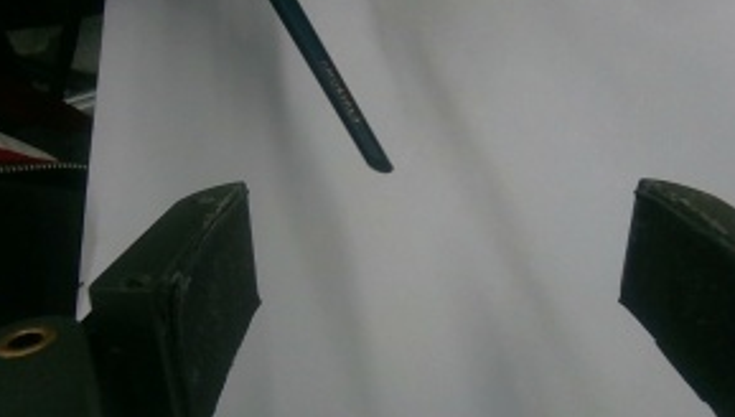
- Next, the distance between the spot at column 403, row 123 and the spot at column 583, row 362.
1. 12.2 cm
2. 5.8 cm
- 1
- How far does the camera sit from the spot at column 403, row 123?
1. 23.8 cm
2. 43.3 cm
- 1
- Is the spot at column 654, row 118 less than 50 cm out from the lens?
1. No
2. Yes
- 2
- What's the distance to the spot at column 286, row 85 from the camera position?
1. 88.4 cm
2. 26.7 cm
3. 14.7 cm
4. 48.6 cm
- 2
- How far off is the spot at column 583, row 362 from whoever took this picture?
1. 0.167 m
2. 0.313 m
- 1
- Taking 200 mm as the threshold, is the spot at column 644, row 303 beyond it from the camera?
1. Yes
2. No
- 2
